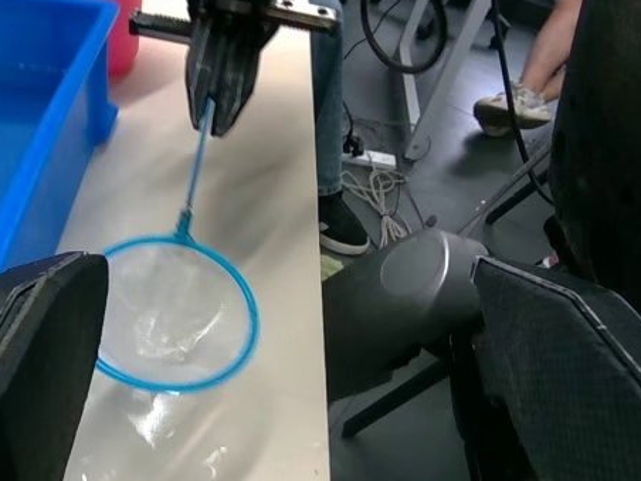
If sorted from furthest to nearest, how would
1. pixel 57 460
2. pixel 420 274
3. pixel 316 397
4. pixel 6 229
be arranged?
pixel 420 274, pixel 316 397, pixel 6 229, pixel 57 460

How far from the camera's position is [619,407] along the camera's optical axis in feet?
0.214

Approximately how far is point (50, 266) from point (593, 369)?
7.2cm

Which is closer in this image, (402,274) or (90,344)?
(90,344)

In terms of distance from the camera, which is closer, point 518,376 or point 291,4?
point 518,376

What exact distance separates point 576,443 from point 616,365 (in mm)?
13

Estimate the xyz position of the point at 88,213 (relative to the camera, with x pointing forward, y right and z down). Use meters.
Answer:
(0.307, -0.132, -0.015)

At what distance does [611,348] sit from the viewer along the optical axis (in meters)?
0.068

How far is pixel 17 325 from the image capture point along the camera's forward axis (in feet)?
0.202

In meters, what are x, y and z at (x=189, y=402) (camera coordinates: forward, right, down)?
(0.256, -0.062, 0.075)

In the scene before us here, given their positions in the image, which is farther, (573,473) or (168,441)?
(168,441)

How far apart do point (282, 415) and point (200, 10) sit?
21.9cm

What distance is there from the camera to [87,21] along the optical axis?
31.9 cm

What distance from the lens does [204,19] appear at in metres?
0.303

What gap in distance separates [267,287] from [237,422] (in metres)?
0.082

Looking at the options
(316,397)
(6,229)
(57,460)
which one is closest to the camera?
(57,460)

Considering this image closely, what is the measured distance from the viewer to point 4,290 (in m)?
0.068

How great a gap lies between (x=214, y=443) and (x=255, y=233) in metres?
0.134

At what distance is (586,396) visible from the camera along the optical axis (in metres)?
0.070

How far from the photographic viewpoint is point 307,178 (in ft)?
1.285

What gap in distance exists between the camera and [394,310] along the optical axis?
17.72 inches

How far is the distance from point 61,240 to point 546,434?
0.269m

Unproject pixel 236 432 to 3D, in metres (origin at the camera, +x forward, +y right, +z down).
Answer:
(0.253, -0.039, 0.088)
